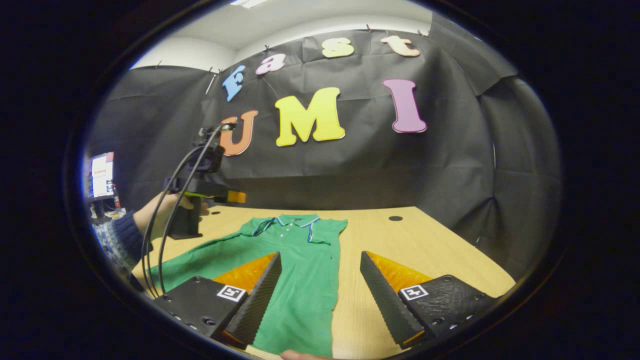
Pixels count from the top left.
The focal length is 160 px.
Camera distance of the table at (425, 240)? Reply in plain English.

The camera sees the table at (425, 240) at a depth of 35.2 centimetres.

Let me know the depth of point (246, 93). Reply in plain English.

Point (246, 93) appears at a camera distance of 81.4 centimetres.

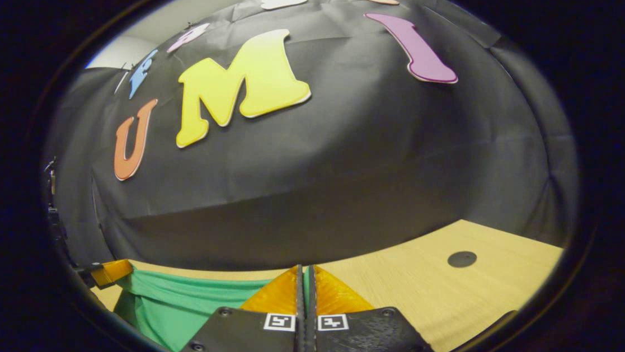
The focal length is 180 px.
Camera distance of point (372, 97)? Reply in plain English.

The camera sees point (372, 97) at a depth of 29.3 centimetres.

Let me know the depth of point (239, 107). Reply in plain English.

Point (239, 107) appears at a camera distance of 33.1 centimetres.

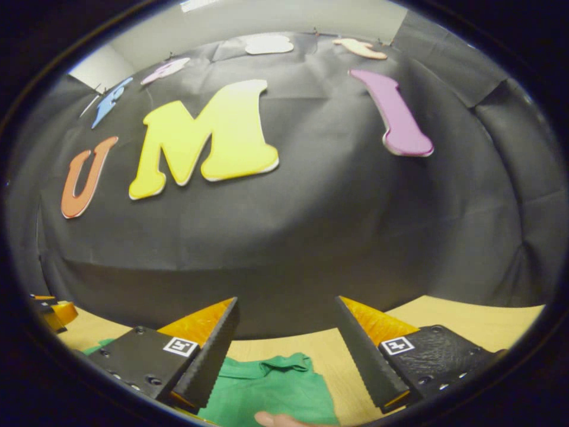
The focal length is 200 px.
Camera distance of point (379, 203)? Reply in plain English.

The camera sees point (379, 203) at a depth of 30.4 centimetres.

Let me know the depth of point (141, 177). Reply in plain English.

Point (141, 177) appears at a camera distance of 32.4 centimetres.

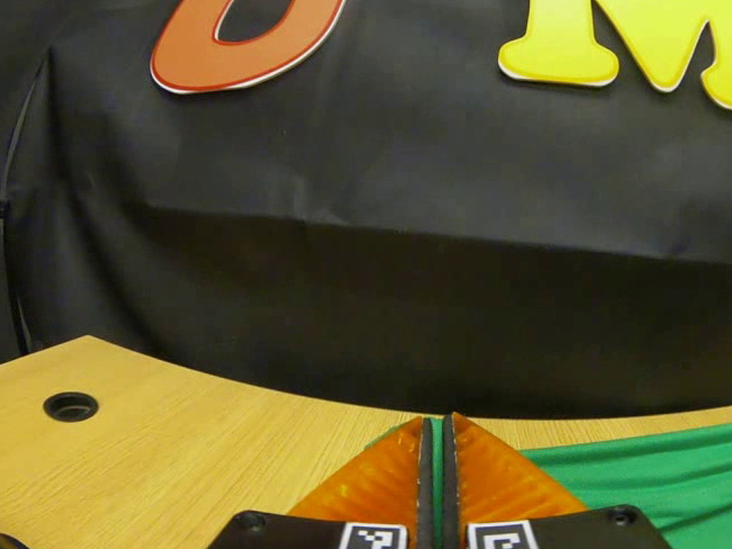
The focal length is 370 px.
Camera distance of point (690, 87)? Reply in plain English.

The camera sees point (690, 87) at a depth of 18.4 centimetres.

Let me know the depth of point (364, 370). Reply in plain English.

Point (364, 370) appears at a camera distance of 30.8 centimetres.

